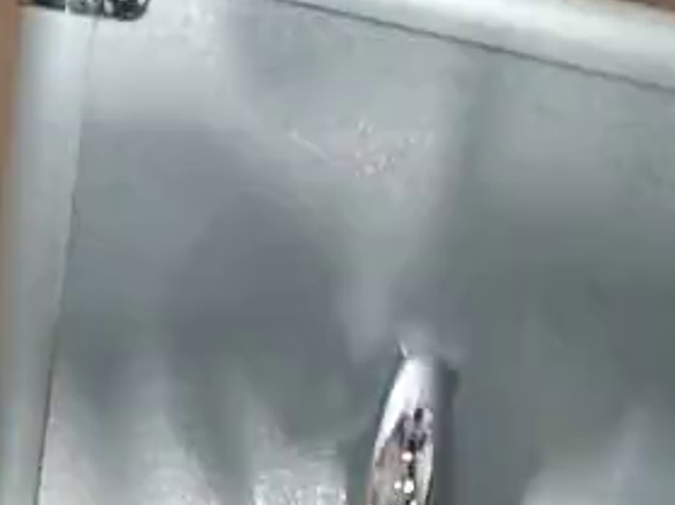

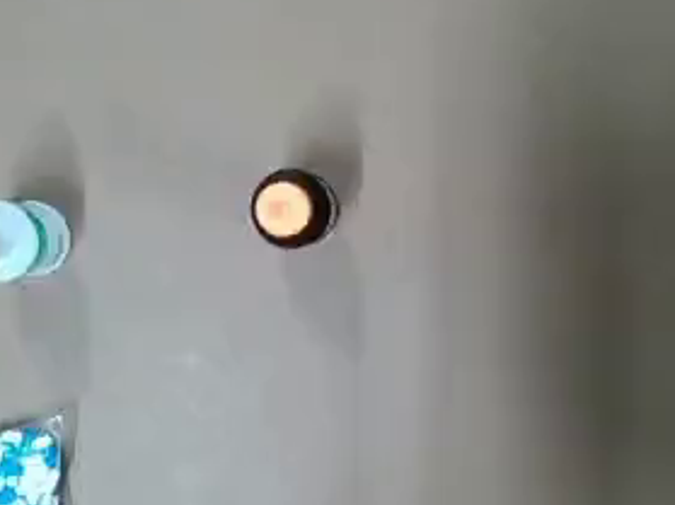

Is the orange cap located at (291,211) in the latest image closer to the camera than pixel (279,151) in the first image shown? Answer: no
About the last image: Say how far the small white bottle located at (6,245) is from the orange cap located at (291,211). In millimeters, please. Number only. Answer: 161
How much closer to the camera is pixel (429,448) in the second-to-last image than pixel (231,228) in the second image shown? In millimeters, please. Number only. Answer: 463
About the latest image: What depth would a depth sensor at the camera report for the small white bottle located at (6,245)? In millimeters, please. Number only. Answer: 533
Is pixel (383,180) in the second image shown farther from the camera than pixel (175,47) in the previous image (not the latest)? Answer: yes
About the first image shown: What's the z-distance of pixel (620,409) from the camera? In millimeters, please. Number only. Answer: 154
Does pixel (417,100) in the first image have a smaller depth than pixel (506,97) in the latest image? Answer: yes
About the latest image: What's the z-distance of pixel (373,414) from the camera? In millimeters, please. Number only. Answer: 605
